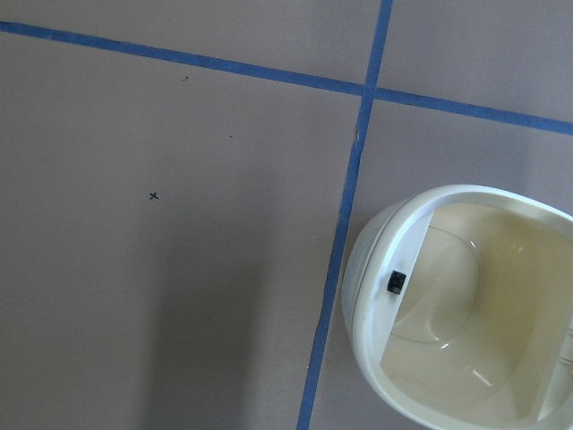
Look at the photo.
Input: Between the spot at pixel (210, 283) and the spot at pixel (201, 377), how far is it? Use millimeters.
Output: 82 mm
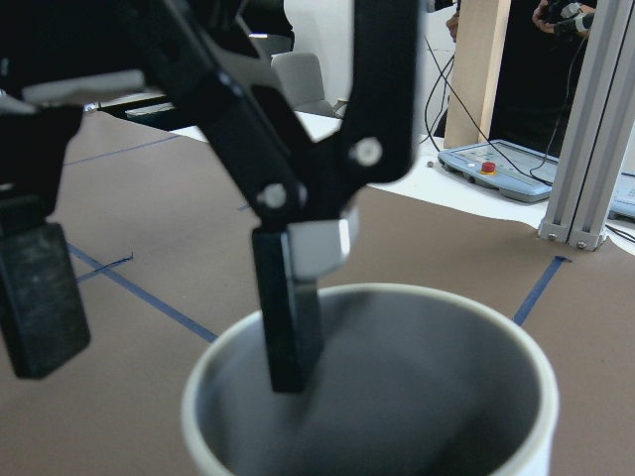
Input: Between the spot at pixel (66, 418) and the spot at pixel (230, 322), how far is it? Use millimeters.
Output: 152 mm
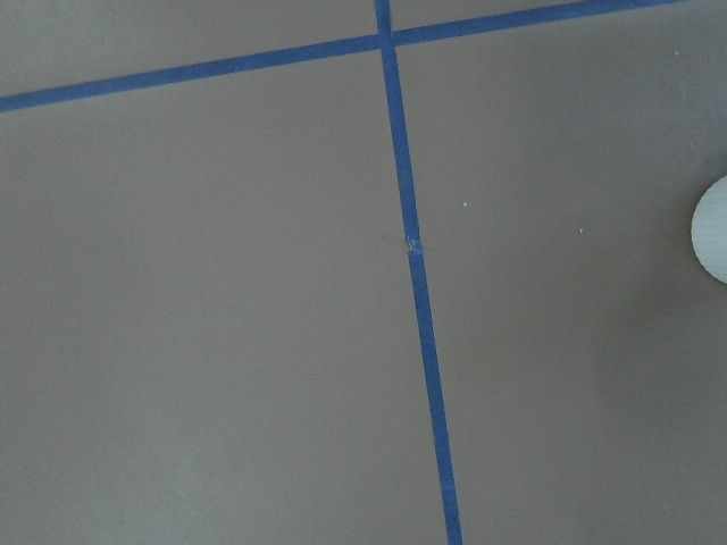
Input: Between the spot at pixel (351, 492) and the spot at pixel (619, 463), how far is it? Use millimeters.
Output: 186 mm
